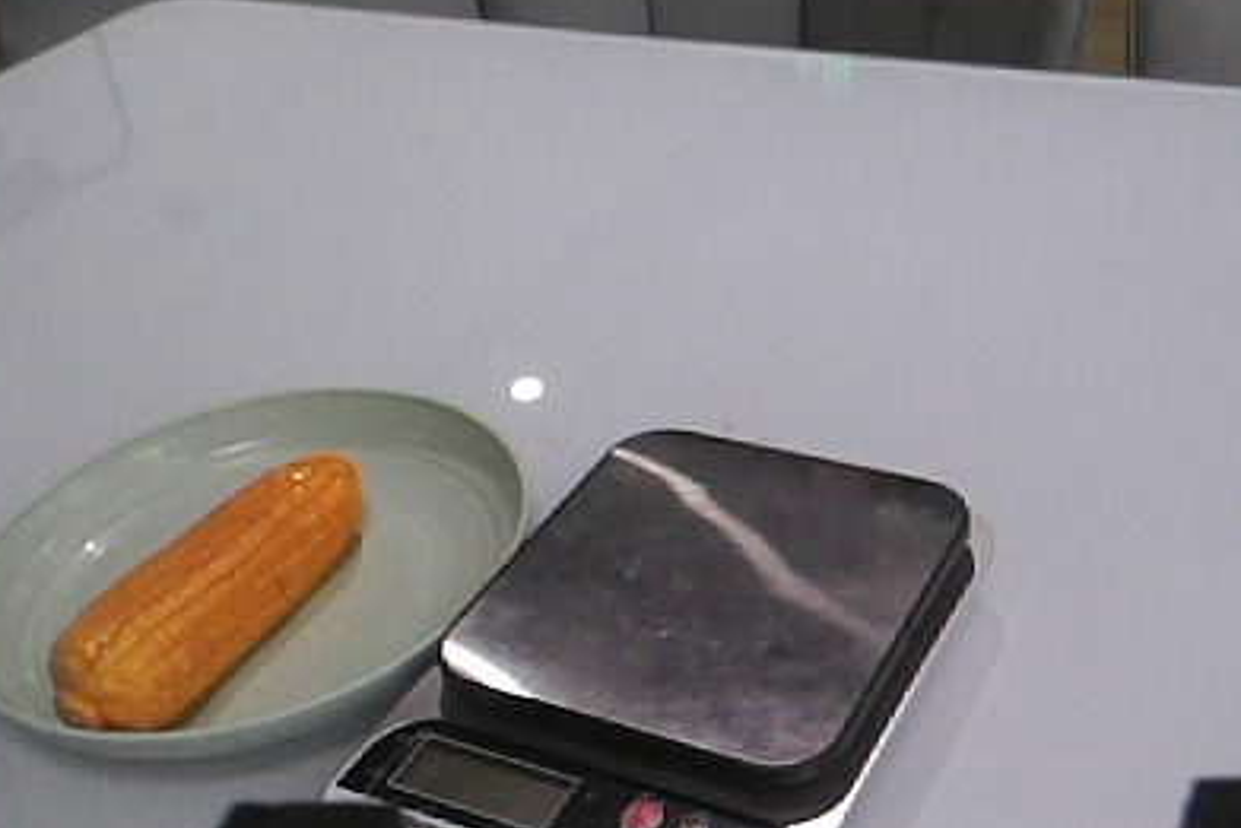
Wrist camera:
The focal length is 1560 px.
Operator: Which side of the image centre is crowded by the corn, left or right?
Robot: left
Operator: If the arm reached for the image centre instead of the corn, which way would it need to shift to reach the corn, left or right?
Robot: left
